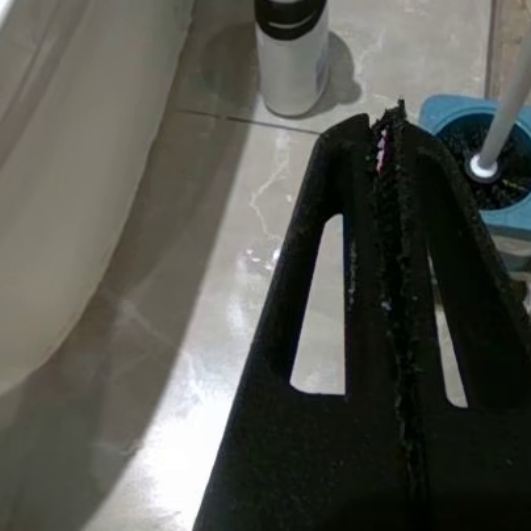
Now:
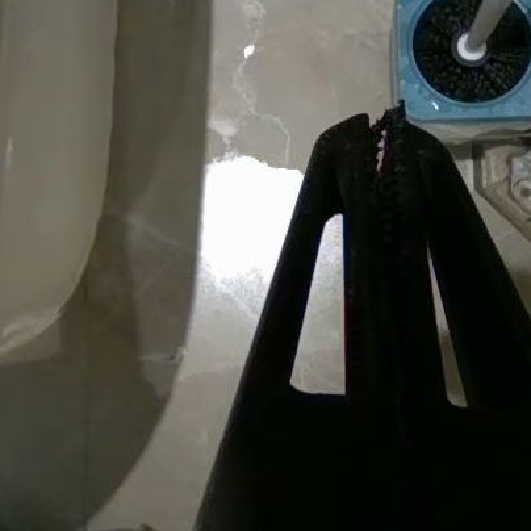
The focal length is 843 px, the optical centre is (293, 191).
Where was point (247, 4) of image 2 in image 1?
[280, 137]
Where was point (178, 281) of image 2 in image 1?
[152, 374]
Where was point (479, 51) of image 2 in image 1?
[489, 170]
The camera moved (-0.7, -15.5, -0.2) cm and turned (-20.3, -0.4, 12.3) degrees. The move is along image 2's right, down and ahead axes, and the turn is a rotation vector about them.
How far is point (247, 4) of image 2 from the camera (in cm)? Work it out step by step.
Same point in image 1: (280, 137)
Lens distortion: small
Without the rotation = (280, 137) rotated by (20.3, 0.4, -12.3) degrees = (239, -177)
Shift in y = -177 − 4 = -181 px
Pixels from centre = -177 − 191 = -368 px
Depth = (focal length × move down − pixels from centre × move ahead) ÷ shift = (843 × (-15.5) − (-368) × (-0.2)) ÷ (-181) = (-13066.5 − 73.6) ÷ (-181) = -13140.1 ÷ (-181) = 72.6 cm
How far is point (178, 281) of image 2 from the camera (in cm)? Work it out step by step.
Same point in image 1: (152, 374)
Lens distortion: small
Without the rotation = (152, 374) rotated by (20.3, 0.4, -12.3) degrees = (170, 99)
Shift in y = 99 − 281 = -182 px
Pixels from centre = 99 − 191 = -92 px
Depth = (focal length × move down − pixels from centre × move ahead) ÷ shift = (843 × (-15.5) − (-92) × (-0.2)) ÷ (-182) = (-13066.5 − 18.4) ÷ (-182) = -13084.9 ÷ (-182) = 71.9 cm
